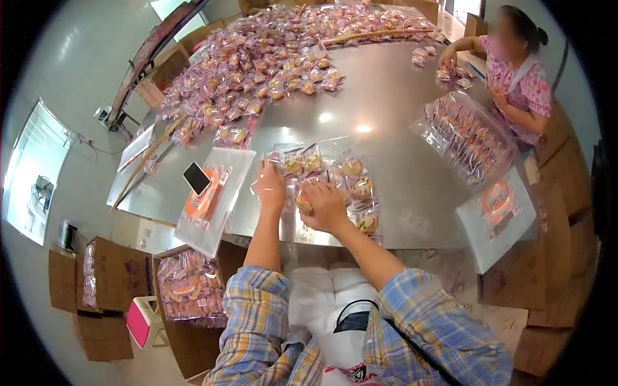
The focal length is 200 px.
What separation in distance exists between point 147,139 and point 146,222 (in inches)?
35.79

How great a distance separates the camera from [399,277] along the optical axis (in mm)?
287

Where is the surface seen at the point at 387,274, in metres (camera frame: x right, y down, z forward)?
(0.159, 0.160, 0.335)

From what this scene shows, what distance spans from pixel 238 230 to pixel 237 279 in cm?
32.0

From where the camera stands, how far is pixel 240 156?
2.382 feet

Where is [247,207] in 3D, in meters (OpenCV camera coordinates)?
(-0.193, 0.053, 0.641)

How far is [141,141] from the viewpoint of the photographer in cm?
103.0

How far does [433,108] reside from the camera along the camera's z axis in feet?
1.887

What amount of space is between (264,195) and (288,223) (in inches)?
6.17

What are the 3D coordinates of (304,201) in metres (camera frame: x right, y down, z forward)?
(-0.001, 0.027, 0.516)

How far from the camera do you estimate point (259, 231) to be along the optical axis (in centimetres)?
42.9

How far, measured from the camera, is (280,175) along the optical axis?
1.702 feet

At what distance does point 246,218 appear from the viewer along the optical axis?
2.075 feet

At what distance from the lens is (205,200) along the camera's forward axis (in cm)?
66.4

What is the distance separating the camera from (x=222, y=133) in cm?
75.5
